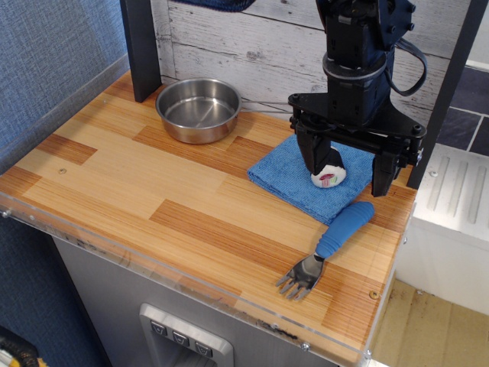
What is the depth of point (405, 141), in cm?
31.8
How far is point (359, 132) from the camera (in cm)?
34.0
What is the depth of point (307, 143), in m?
0.36
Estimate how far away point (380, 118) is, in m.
0.32
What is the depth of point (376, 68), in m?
0.28
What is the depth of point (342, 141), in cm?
34.6
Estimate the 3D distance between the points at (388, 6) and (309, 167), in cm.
15.1
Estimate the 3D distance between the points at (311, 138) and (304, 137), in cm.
0.6
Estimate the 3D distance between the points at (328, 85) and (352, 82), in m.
0.02
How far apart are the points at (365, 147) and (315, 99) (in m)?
0.05
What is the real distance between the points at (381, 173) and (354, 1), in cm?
12.0
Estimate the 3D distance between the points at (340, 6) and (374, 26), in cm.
2.4
